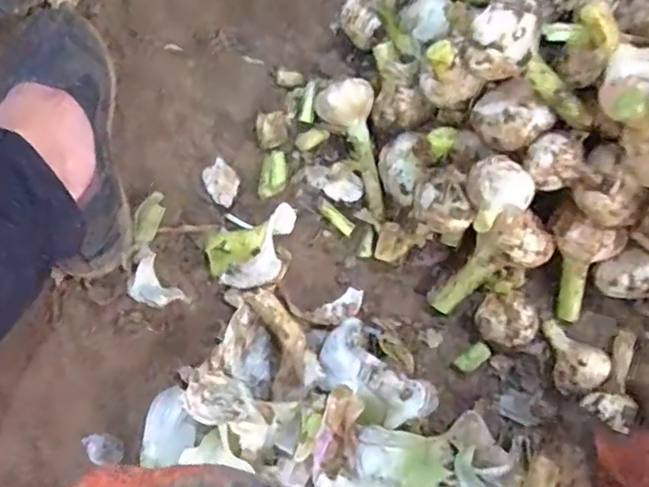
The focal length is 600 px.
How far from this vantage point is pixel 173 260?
1.661 ft

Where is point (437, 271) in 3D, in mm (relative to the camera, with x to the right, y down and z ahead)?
(95, 24, 507)

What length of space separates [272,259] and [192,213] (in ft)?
0.304

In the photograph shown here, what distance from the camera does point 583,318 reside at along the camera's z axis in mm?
506

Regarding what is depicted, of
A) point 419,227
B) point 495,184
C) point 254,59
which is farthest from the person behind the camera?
point 254,59

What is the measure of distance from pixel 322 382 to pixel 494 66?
10.31 inches

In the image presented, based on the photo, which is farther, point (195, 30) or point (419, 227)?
point (195, 30)

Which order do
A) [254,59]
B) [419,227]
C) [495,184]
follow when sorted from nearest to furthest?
[495,184] < [419,227] < [254,59]

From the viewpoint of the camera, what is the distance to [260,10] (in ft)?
1.798

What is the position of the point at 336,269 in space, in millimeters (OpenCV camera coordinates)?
(10, 22, 513)

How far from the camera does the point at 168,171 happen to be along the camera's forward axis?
51.7 centimetres

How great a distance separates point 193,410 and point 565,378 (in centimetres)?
28.2

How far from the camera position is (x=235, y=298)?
1.607 feet

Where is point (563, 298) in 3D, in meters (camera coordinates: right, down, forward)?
(0.196, 0.045, 0.491)

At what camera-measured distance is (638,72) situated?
1.215 ft

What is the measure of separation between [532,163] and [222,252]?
247 millimetres

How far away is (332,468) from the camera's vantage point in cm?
43.4

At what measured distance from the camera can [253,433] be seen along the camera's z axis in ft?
1.419

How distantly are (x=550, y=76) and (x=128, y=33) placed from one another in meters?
0.360

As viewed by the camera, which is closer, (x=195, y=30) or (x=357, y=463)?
(x=357, y=463)

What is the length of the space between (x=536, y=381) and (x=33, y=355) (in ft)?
1.348

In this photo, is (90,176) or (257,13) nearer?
(90,176)

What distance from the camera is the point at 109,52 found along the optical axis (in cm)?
52.4
